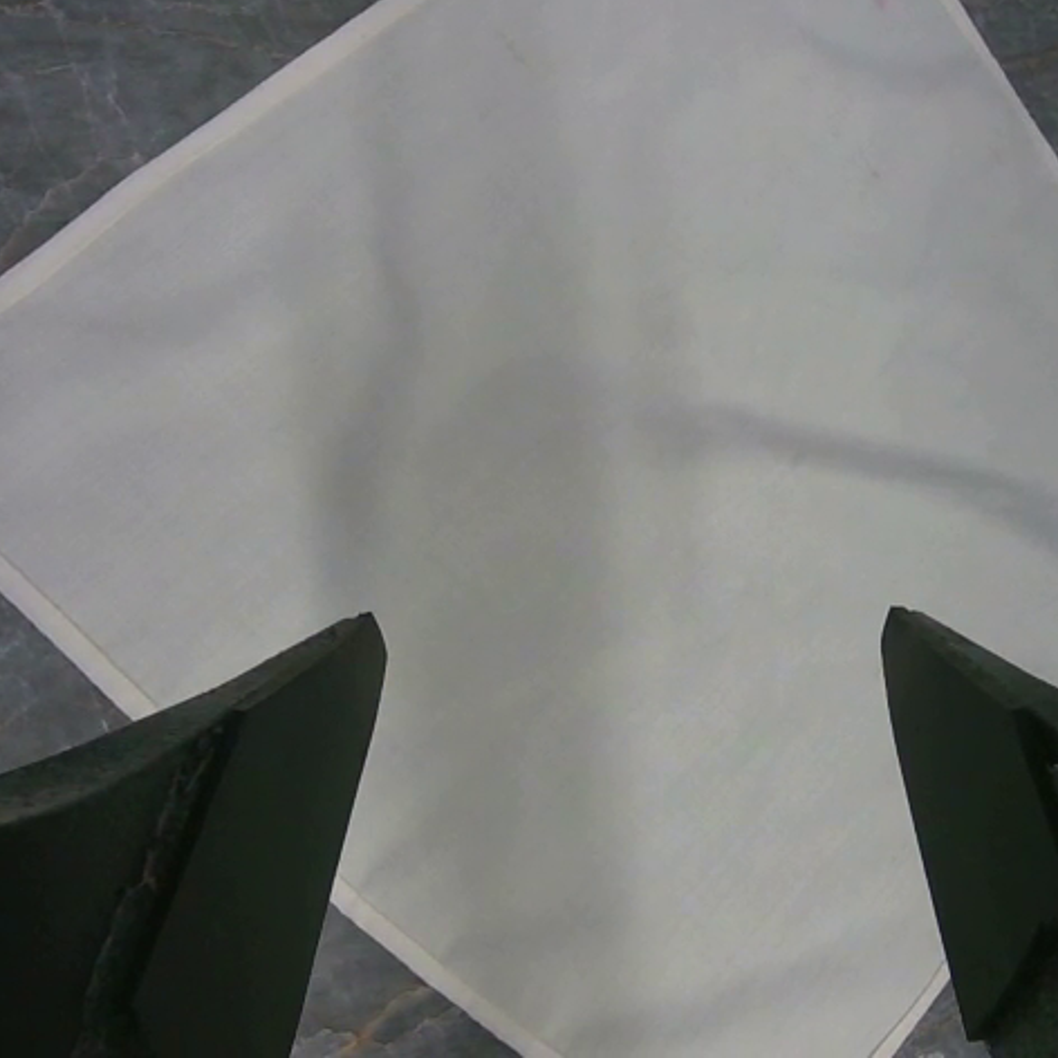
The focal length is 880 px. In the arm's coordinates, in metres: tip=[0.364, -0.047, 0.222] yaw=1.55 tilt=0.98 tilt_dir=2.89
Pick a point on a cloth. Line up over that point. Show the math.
Cloth: pixel (619, 339)
Going straight down, the gripper lands at: (471, 604)
Offset right in the image: about 0.061 m
Offset up in the image: about 0.110 m
Image right, in the arm's axes = (cos(yaw), sin(yaw)) = (cos(1.55), sin(1.55)) = (0.021, 1.000)
Image up, in the arm's axes = (-sin(yaw), cos(yaw)) = (-1.000, 0.021)
Move = offset right * image right + offset up * image up = 0.061 * (0.021, 1.000) + 0.110 * (-1.000, 0.021) = (-0.109, 0.063) m
Goal = tip + move = (0.364, -0.047) + (-0.109, 0.063) = (0.255, 0.016) m
Distance to move = sqrt((-0.109)^2 + 0.063^2) = 0.126 m
Lined up to begin with (within 0.02 m)? 0.126 >= 0.02, so no
